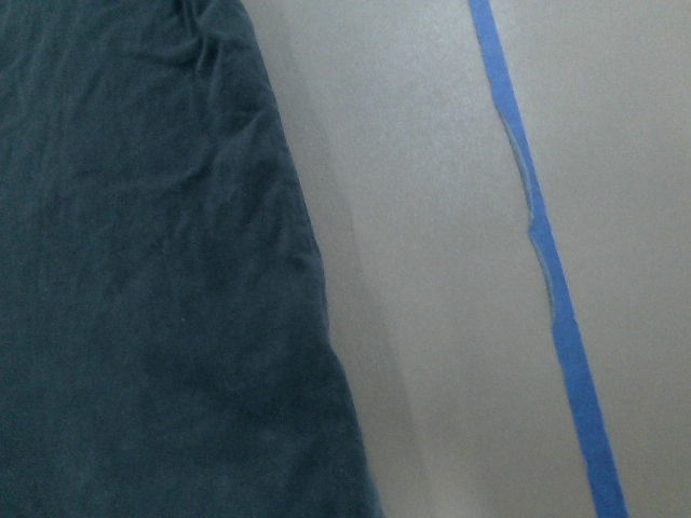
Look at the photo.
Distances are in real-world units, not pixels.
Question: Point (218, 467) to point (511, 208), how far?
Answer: It comes to 15.5 centimeters.

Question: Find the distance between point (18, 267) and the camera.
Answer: I'd estimate 24.1 centimeters.

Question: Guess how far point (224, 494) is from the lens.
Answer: That's 18.6 centimeters.

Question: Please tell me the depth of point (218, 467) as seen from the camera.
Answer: The depth is 19.0 centimeters.

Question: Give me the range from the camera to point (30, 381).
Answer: Its depth is about 21.9 centimeters.

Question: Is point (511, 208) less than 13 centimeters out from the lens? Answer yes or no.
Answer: No.

